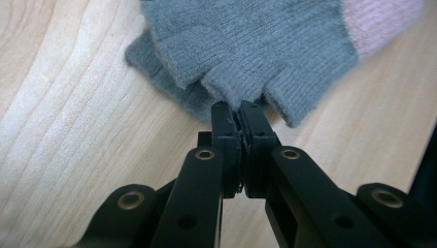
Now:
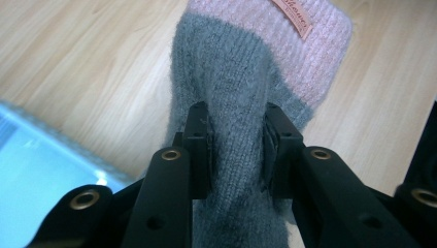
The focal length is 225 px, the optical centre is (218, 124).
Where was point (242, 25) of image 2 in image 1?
out of view
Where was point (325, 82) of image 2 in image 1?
moved
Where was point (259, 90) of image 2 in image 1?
moved
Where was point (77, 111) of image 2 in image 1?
out of view
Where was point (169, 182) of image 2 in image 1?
on the gripper
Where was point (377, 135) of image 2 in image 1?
[373, 133]
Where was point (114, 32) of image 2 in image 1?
out of view
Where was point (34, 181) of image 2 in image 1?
out of view
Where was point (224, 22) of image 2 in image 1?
out of view
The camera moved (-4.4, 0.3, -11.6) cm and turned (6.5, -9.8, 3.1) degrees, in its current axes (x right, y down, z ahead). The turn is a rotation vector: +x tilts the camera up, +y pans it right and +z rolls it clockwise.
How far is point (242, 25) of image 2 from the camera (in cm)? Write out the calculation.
In image 1: out of view, so can't triangulate
Estimated depth: about 10.0 cm
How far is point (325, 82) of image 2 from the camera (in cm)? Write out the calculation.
In image 1: it moved, so can't triangulate
Estimated depth: about 12.5 cm
